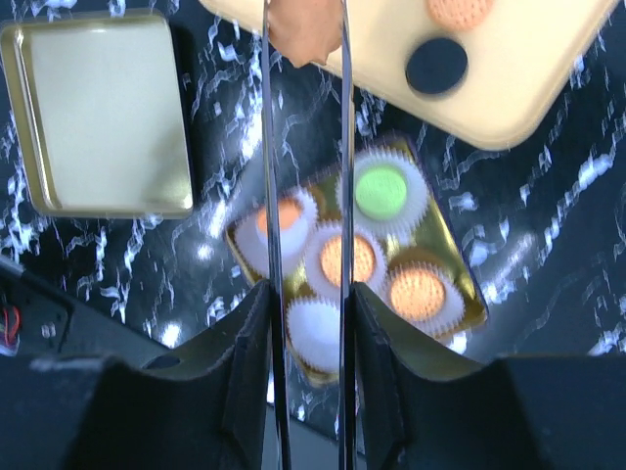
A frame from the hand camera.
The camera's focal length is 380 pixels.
Query: To drag the orange cookie seen at 455,15 across to the green cookie seen at 381,185, does it go up or down in the image?
Result: down
Query: How should the gripper move laterally to back off from the orange cookie seen at 455,15: to the right or to the left?
Result: left
Query: Direction in the image for moving the green cookie seen at 381,185 to the tray seen at 92,80? Answer up or down.
Result: up
